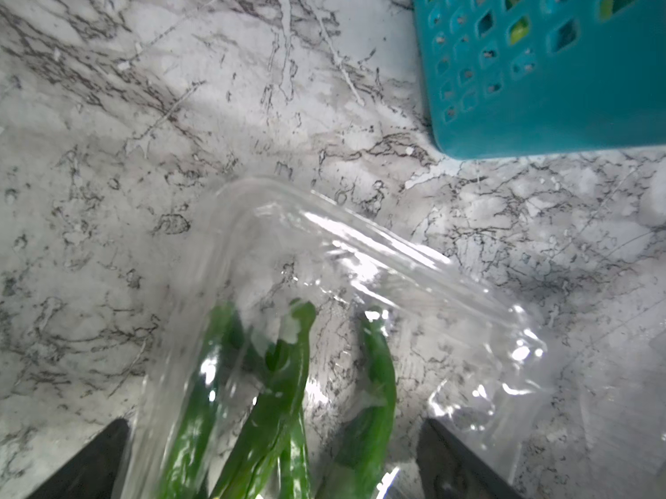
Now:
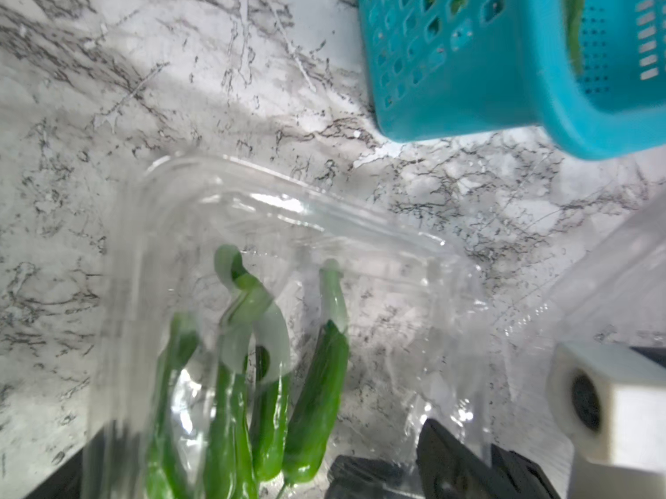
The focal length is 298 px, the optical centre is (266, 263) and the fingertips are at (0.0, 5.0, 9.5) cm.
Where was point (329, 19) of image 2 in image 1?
[381, 25]
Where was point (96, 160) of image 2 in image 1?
[127, 188]
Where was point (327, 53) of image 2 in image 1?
[377, 62]
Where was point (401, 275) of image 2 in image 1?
[458, 324]
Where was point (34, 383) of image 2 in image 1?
[57, 425]
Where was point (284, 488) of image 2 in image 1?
out of view
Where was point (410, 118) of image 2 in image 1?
[477, 135]
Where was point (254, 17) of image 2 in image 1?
[297, 28]
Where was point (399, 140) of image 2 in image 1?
[459, 156]
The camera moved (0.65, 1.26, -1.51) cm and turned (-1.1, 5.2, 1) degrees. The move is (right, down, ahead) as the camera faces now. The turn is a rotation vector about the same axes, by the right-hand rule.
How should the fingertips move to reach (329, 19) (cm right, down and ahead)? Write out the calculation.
Match in image 1: (381, 25)
Lens distortion: small
Without the rotation = (381, 25) rotated by (1.1, -5.2, -1) degrees = (348, 21)
Parallax in x = 348 − 329 = 19 px
Pixels from centre = 348 − 266 = 82 px
Depth = (focal length × move right − pixels from centre × move ahead) ÷ parallax = (298 × 0.65 − 82 × (-1.51)) ÷ 19 = (193.7 − (-123.82)) ÷ 19 = 317.52 ÷ 19 = 16.7 cm
Right of the camera ≈ 3.5 cm
Down from the camera ≈ -12.9 cm
Offset = (right, down, depth) − fingertips = (3.5, -12.9, 16.7) − (0.0, 5.0, 9.5) = (3.5, -17.9, 7.2) cm
Between the fingers? no
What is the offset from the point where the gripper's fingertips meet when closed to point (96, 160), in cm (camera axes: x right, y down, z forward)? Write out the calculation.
Match in image 1: (127, 188)
Lens distortion: small, but non-square pixels can throw off triangulation
Estimated depth ≈ 13.4 cm
Right of the camera ≈ -7.7 cm
Down from the camera ≈ -4.4 cm
Offset = (right, down, depth) − fingertips = (-7.7, -4.4, 13.4) − (0.0, 5.0, 9.5) = (-7.7, -9.4, 3.9) cm
Between the fingers? no
